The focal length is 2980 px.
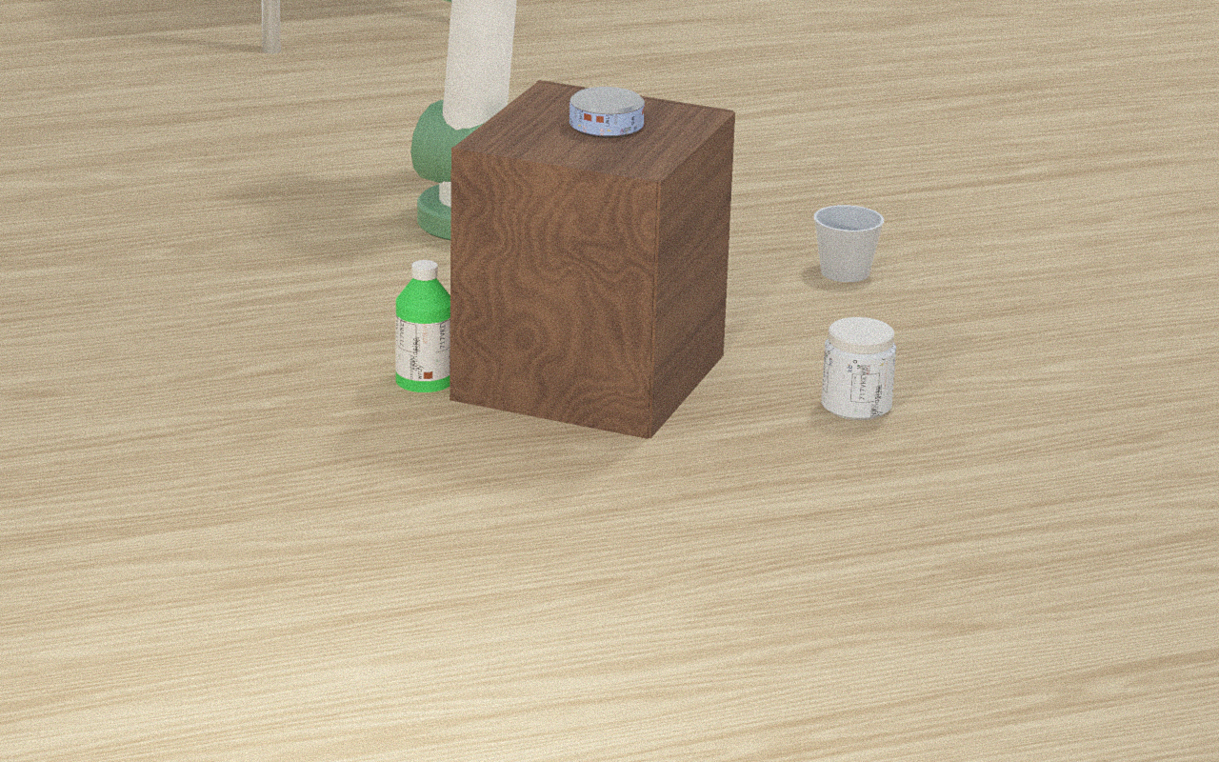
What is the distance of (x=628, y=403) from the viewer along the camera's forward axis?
11.129ft

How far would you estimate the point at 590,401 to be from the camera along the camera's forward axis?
3.41m

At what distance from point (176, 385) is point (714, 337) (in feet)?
2.10

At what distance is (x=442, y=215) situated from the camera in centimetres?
391.3

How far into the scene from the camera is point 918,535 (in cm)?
320.5

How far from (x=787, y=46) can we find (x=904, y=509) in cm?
157.9

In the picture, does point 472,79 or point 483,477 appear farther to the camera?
point 472,79

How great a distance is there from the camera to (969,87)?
4539 mm

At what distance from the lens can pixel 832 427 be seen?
3.44 meters

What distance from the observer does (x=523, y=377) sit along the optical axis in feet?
11.25

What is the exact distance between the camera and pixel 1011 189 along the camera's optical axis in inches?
163.49

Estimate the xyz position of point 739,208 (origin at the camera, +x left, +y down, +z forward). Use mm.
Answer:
(-177, -235, 4058)

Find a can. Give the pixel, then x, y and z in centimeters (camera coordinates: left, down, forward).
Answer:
[607,112], at (0.3, -30.4, 337.5)

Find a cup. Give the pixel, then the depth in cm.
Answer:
(847, 241), 379.9 cm

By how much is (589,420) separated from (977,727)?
739mm

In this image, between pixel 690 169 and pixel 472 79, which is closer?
pixel 690 169

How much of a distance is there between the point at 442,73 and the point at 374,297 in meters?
0.86

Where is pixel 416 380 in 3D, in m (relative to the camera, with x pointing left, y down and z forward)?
(0.226, -0.001, 3.490)
